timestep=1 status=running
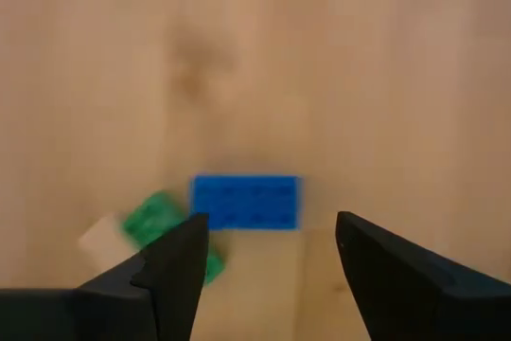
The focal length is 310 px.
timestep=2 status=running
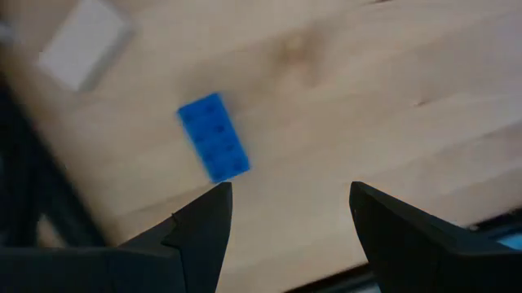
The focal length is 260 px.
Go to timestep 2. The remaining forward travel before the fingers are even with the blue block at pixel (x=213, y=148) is 0.10m.
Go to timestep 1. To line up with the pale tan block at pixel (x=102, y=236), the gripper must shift left.
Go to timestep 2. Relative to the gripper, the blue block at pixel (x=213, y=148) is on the left.
